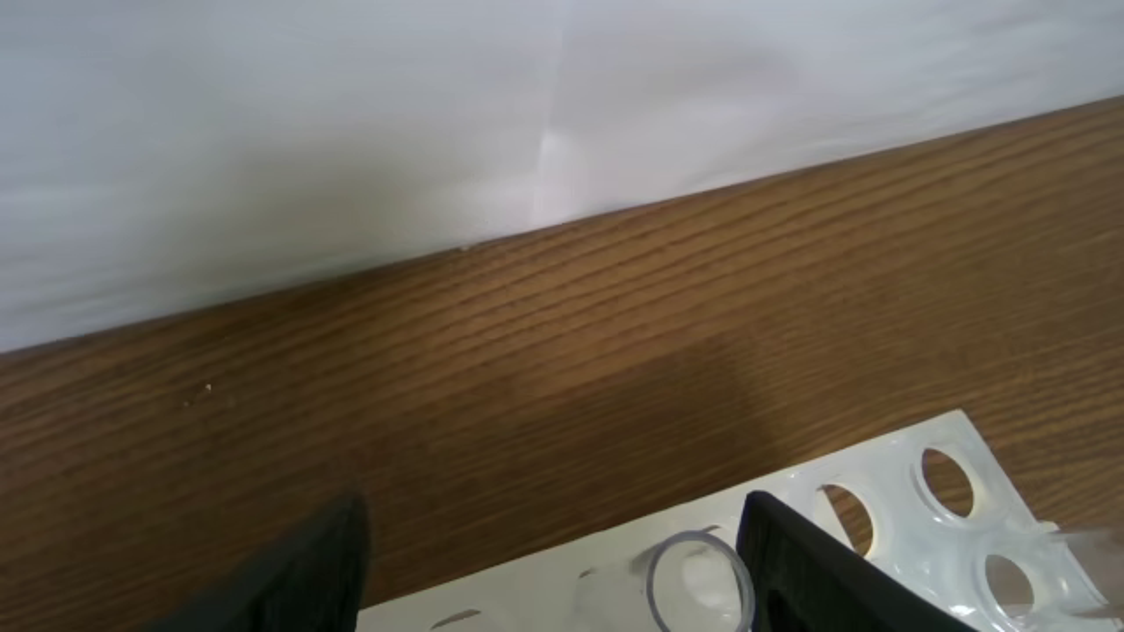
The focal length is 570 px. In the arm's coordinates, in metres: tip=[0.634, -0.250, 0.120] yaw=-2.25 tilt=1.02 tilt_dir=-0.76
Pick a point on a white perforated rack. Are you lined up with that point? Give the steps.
White perforated rack: pixel (935, 545)
Where the gripper would land if lowered vertically: (522, 593)
Error right in the picture ≈ 0.090 m
Error up in the picture ≈ 0.007 m
Picture right, in the arm's axes = (cos(yaw), sin(yaw)) = (cos(-2.25), sin(-2.25)) = (-0.628, -0.778)
Picture up, in the arm's axes = (-sin(yaw), cos(yaw)) = (0.778, -0.628)
Move = error right × picture right + error up × picture up = 0.090 × (-0.628, -0.778) + 0.007 × (0.778, -0.628) = (-0.051, -0.074) m
New position = tip + move = (0.634, -0.250) + (-0.051, -0.074) = (0.583, -0.324) m
Length of the move = √((-0.051)² + (-0.074)²) = 0.090 m
Lined up (within 0.02 m)? 0.090 ≥ 0.02, so no
